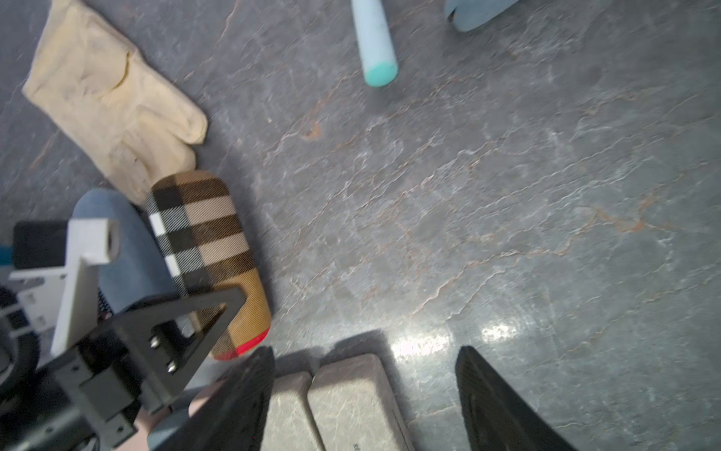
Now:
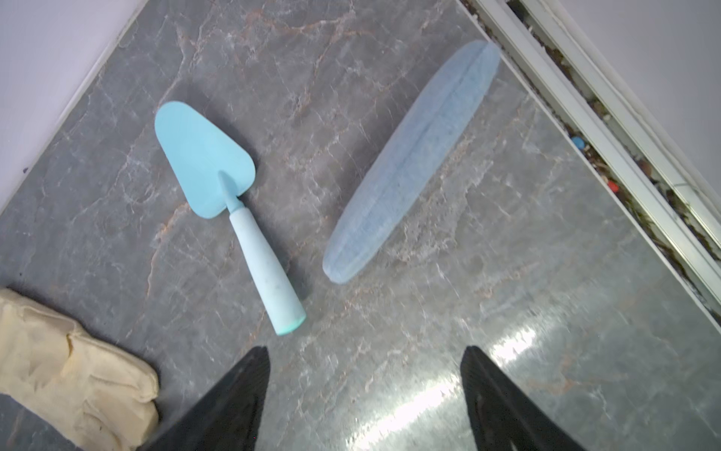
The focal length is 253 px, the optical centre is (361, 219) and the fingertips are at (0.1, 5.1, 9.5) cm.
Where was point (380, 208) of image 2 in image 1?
out of view
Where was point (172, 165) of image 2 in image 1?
out of view
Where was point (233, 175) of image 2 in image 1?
out of view
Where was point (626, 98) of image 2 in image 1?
out of view
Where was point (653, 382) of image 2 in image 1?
out of view
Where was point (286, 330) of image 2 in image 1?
[377, 76]
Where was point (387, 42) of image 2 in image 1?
out of view
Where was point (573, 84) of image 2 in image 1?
out of view
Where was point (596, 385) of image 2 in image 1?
[669, 232]
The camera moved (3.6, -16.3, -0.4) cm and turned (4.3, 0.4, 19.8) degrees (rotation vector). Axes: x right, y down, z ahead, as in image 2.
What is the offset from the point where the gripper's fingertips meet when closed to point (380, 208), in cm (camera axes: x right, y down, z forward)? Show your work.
In image 1: out of view, so can't triangulate
Depth by eye ≈ 14.5 cm
Right of the camera = (x − centre x) × depth / focal length = (380 − 361) × 14.5 / 253 = 1.1 cm
Down from the camera = (y − centre y) × depth / focal length = (208 − 219) × 14.5 / 253 = -0.6 cm
From the fingertips = (right, down, depth) − fingertips = (1.1, -0.6, 14.5) − (0.1, 5.1, 9.5) = (1.0, -5.7, 5.0) cm
Would the fingertips close on that exact spot? no
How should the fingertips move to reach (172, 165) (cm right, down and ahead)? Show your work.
In image 1: out of view, so can't triangulate
Depth by eye ≈ 22.0 cm
Right of the camera ≈ -16.5 cm
Down from the camera ≈ -4.4 cm
From the fingertips = (right, down, depth) − fingertips = (-16.5, -4.4, 22.0) − (0.1, 5.1, 9.5) = (-16.6, -9.5, 12.5) cm
Would the fingertips close on that exact spot? no
